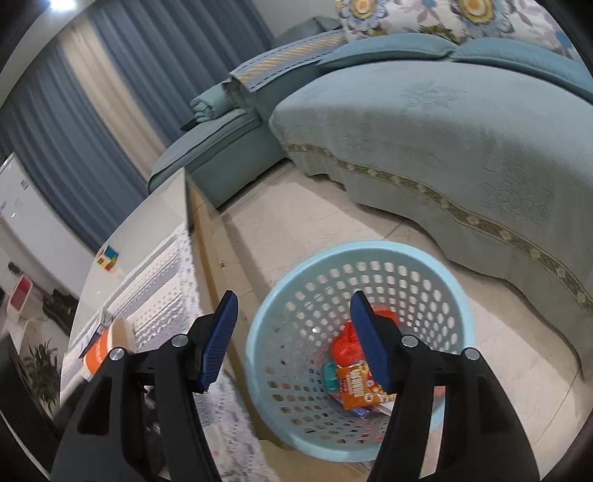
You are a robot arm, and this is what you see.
**Question:** Which one is less deep in the scene, the surface at (238, 378) or the surface at (172, 232)?
**Answer:** From the camera's viewpoint, the closer of the surface at (238, 378) and the surface at (172, 232) is the surface at (238, 378).

**Question:** Estimate depth: the surface at (376, 128). Use mm. Roughly is fine.
**Answer:** From the viewpoint of this photo, the surface at (376, 128) is 471 mm away.

**Question:** Estimate the true distance between the surface at (376, 128) and the surface at (279, 257). Use mm. Roughly is fine.
**Answer:** The distance of the surface at (376, 128) from the surface at (279, 257) is about 561 mm.

